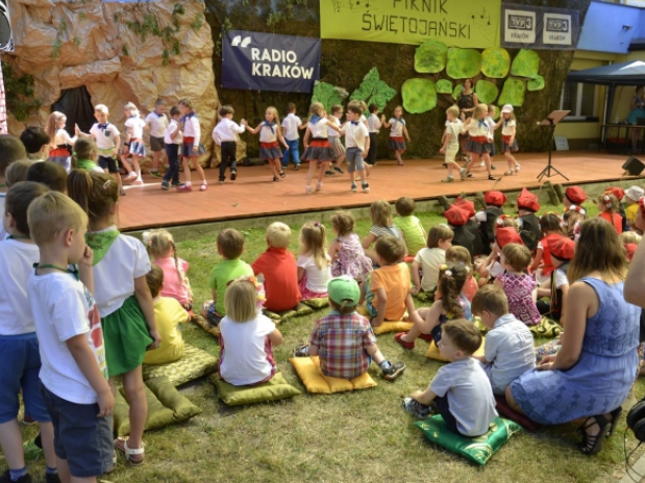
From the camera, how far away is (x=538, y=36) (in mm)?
17299

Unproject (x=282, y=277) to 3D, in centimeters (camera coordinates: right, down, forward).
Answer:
(-33, 30, 536)

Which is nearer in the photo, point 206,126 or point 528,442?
point 528,442

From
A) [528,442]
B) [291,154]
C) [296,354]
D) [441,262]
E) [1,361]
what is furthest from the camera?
[291,154]

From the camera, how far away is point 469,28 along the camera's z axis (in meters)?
16.2

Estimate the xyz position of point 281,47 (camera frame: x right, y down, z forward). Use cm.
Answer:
(-86, -416, 1378)

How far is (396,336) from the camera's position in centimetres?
495

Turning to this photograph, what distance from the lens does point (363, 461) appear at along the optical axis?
3.33 metres

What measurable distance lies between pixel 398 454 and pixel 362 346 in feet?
2.97

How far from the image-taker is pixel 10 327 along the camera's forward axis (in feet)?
9.56

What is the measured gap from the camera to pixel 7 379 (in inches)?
116

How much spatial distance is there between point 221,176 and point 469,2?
876 centimetres

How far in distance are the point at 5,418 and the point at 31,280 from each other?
0.95 m

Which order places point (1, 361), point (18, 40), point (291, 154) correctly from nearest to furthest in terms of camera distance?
point (1, 361)
point (18, 40)
point (291, 154)

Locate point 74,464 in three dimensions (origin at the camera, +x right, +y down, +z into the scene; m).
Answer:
(-0.97, 0.88, 2.54)

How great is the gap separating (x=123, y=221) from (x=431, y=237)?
4262 millimetres

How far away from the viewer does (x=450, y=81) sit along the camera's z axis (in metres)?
16.4

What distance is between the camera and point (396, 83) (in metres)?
15.8

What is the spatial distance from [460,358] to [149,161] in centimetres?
1061

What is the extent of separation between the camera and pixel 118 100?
12.9 metres

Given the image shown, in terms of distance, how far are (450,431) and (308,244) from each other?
2540 mm

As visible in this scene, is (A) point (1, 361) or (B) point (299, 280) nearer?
(A) point (1, 361)

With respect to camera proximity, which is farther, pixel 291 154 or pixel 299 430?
pixel 291 154
